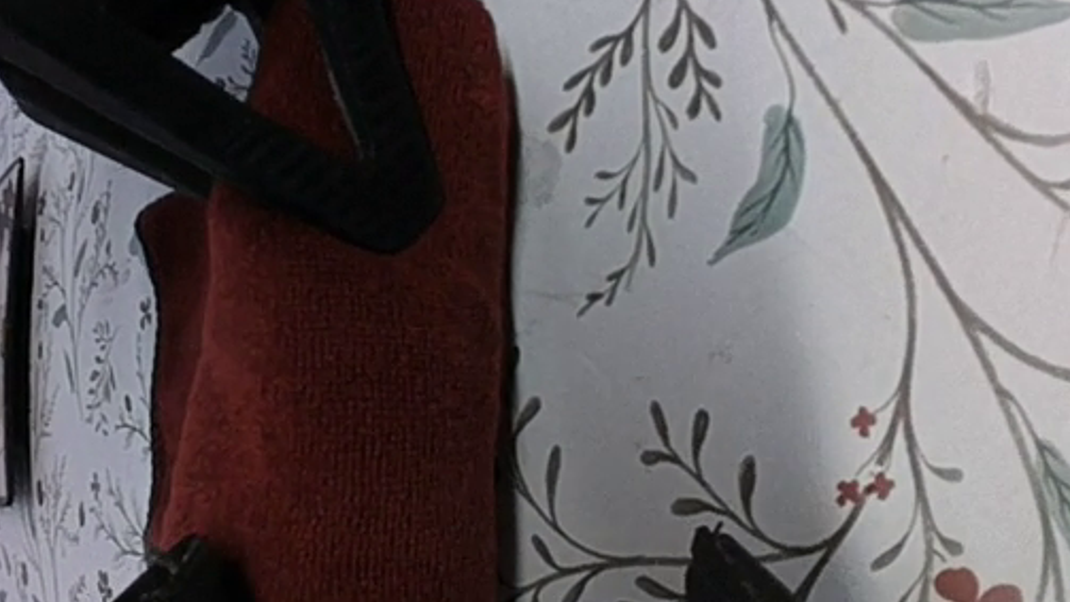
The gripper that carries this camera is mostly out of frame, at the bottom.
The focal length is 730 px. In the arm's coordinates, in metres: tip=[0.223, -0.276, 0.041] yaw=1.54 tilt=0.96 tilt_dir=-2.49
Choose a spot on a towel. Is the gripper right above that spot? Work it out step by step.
Towel: pixel (328, 379)
Where the gripper would land: (596, 531)
Gap right in the image ~ -0.020 m
Gap up in the image ~ 0.027 m
Image right, in the arm's axes = (cos(yaw), sin(yaw)) = (cos(1.54), sin(1.54)) = (0.031, 1.000)
Image up, in the arm's axes = (-sin(yaw), cos(yaw)) = (-1.000, 0.031)
Move = gap right * image right + gap up * image up = -0.020 * (0.031, 1.000) + 0.027 * (-1.000, 0.031) = (-0.028, -0.019) m
New position = tip + move = (0.223, -0.276) + (-0.028, -0.019) = (0.195, -0.295) m
Distance to move = sqrt((-0.028)**2 + (-0.019)**2) = 0.034 m
Lined up (within 0.02 m)? 0.034 >= 0.02, so no
